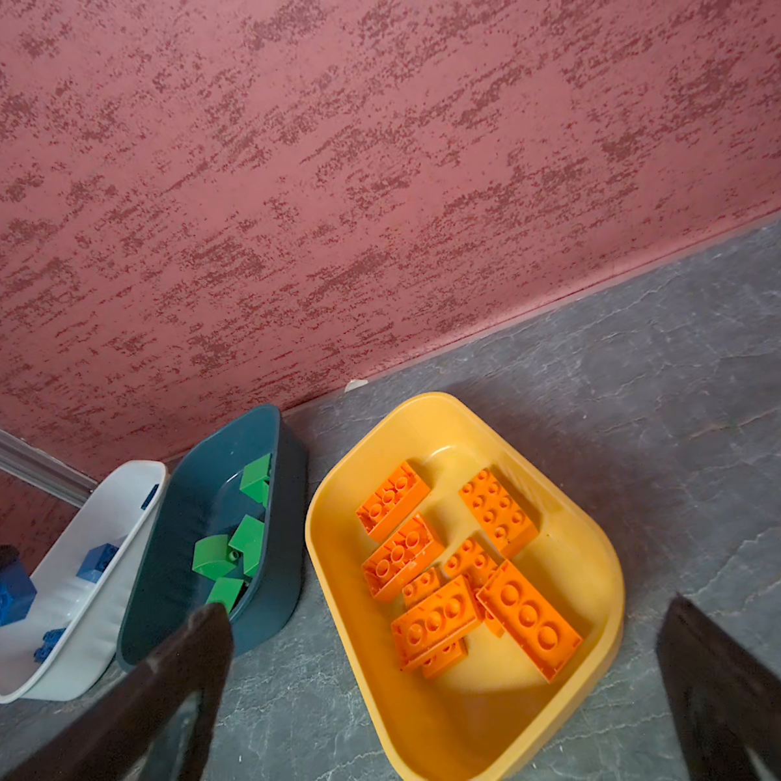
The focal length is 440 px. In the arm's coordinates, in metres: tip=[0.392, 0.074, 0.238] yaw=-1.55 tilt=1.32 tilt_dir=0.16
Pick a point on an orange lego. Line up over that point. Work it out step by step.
Orange lego: at (545, 636)
Where the gripper would land: (645, 774)
Gap right in the image ~ -0.037 m
Gap up in the image ~ 0.064 m
Image right, in the arm's axes = (cos(yaw), sin(yaw)) = (cos(-1.55), sin(-1.55)) = (0.021, -1.000)
Image up, in the arm's axes = (-sin(yaw), cos(yaw)) = (1.000, 0.021)
Move = gap right * image right + gap up * image up = -0.037 * (0.021, -1.000) + 0.064 * (1.000, 0.021) = (0.063, 0.038) m
New position = tip + move = (0.392, 0.074) + (0.063, 0.038) = (0.455, 0.112) m
Length of the move = sqrt(0.063**2 + 0.038**2) = 0.074 m
Already lined up (within 0.02 m)? 0.074 >= 0.02, so no
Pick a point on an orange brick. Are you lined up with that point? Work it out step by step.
Orange brick: at (509, 530)
Where the gripper would land: (645, 774)
Gap right in the image ~ -0.048 m
Gap up in the image ~ 0.131 m
Image right, in the arm's axes = (cos(yaw), sin(yaw)) = (cos(-1.55), sin(-1.55)) = (0.021, -1.000)
Image up, in the arm's axes = (-sin(yaw), cos(yaw)) = (1.000, 0.021)
Move = gap right * image right + gap up * image up = -0.048 * (0.021, -1.000) + 0.131 * (1.000, 0.021) = (0.130, 0.051) m
New position = tip + move = (0.392, 0.074) + (0.130, 0.051) = (0.522, 0.125) m
Length of the move = sqrt(0.130**2 + 0.051**2) = 0.140 m
Lined up (within 0.02 m)? 0.140 >= 0.02, so no
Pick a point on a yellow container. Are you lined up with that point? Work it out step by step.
Yellow container: at (462, 725)
Where the gripper would land: (645, 774)
Gap right in the image ~ -0.103 m
Gap up in the image ~ 0.029 m
Image right, in the arm's axes = (cos(yaw), sin(yaw)) = (cos(-1.55), sin(-1.55)) = (0.021, -1.000)
Image up, in the arm's axes = (-sin(yaw), cos(yaw)) = (1.000, 0.021)
Move = gap right * image right + gap up * image up = -0.103 * (0.021, -1.000) + 0.029 * (1.000, 0.021) = (0.027, 0.104) m
New position = tip + move = (0.392, 0.074) + (0.027, 0.104) = (0.419, 0.178) m
Length of the move = sqrt(0.027**2 + 0.104**2) = 0.107 m
Lined up (within 0.02 m)? 0.107 >= 0.02, so no
